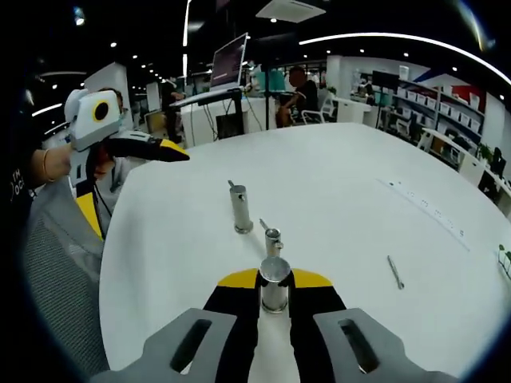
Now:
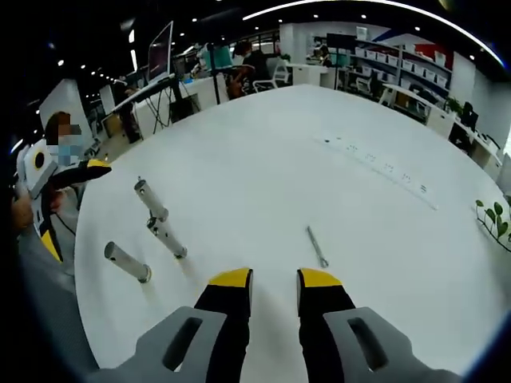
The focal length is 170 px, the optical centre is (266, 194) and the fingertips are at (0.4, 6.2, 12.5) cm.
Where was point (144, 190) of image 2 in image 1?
[244, 196]
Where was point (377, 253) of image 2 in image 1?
[432, 282]
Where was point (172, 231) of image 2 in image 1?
[259, 246]
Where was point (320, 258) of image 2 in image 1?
[398, 282]
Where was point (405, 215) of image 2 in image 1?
[449, 253]
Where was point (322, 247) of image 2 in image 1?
[398, 274]
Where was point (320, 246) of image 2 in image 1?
[398, 273]
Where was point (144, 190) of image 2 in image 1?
[243, 196]
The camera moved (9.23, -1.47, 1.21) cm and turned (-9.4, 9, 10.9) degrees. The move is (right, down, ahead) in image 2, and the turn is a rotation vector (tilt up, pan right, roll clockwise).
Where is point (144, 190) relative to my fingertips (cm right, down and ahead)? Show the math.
Match in image 1: (244, 196)
Lens distortion: too large to triangulate
Estimated depth ≈ 16.8 cm
Right of the camera ≈ -14.8 cm
Down from the camera ≈ -0.5 cm
From the fingertips = (right, down, depth) − fingertips = (-14.8, -0.5, 16.8) − (0.4, 6.2, 12.5) = (-15.2, -6.7, 4.3) cm
Between the fingers? no
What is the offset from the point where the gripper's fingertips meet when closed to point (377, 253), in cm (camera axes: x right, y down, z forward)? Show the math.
Match in image 1: (432, 282)
Lens distortion: too large to triangulate
Estimated depth ≈ 15.5 cm
Right of the camera ≈ 12.7 cm
Down from the camera ≈ 6.7 cm
From the fingertips = (right, down, depth) − fingertips = (12.7, 6.7, 15.5) − (0.4, 6.2, 12.5) = (12.3, 0.5, 3.0) cm
Between the fingers? no
